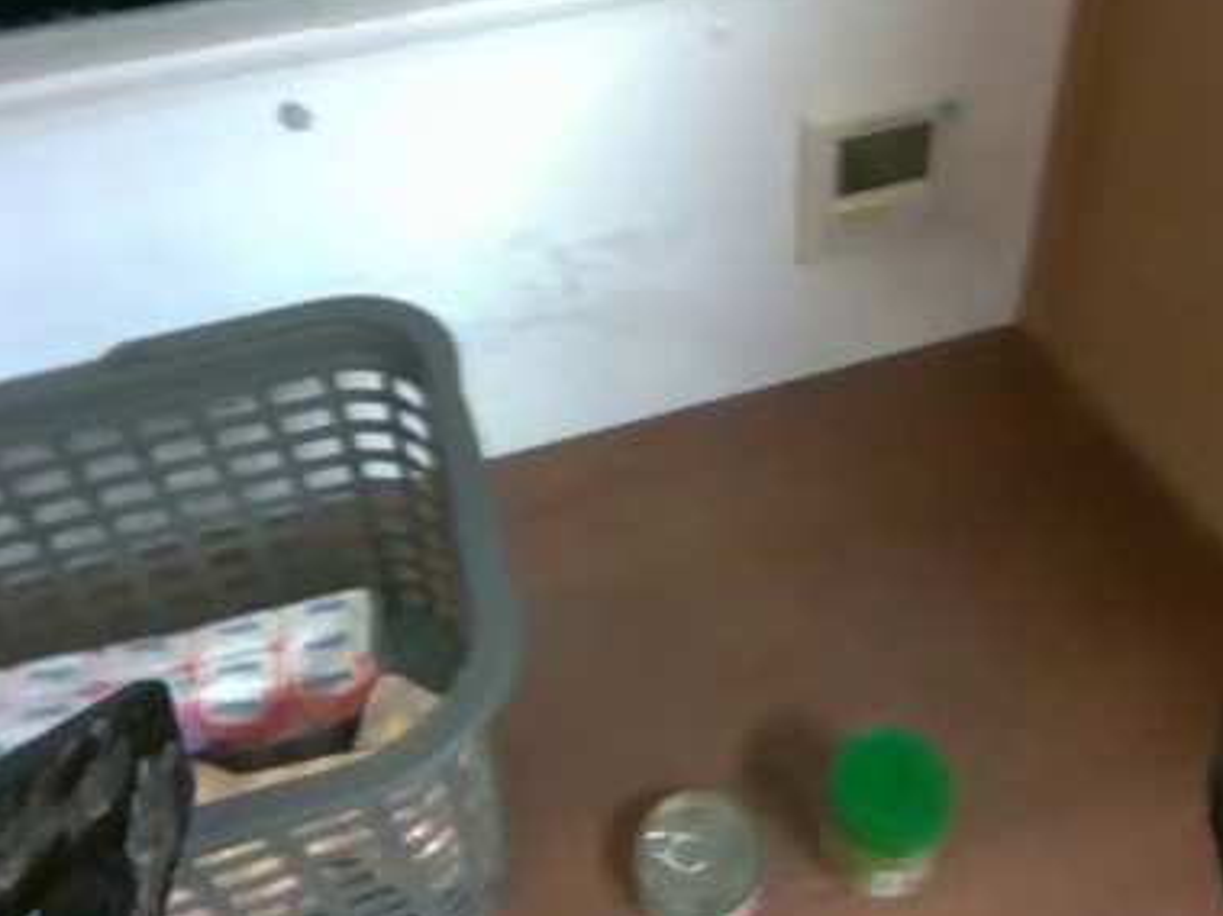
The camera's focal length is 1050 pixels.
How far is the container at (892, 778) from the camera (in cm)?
55.6
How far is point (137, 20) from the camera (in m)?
0.620
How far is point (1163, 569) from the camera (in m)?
0.773
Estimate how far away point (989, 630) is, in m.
0.738
